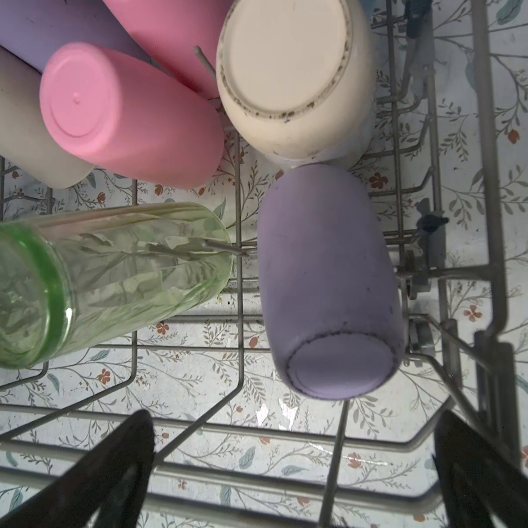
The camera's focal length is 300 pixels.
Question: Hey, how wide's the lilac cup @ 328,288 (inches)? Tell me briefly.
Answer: Width-wise, the lilac cup @ 328,288 comes in at 2.4in.

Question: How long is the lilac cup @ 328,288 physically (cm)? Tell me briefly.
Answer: The physical length of the lilac cup @ 328,288 comes to roughly 11.7cm.

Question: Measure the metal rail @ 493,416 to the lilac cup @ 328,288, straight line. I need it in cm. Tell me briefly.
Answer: Measured point to point, the metal rail @ 493,416 and the lilac cup @ 328,288 are 6.7cm apart.

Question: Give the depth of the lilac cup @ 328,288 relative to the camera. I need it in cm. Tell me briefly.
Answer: In this image, the depth of the lilac cup @ 328,288 is roughly 11.4cm.

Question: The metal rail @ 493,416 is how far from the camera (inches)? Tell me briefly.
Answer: The z-distance from the camera to the metal rail @ 493,416 is 3.9in.

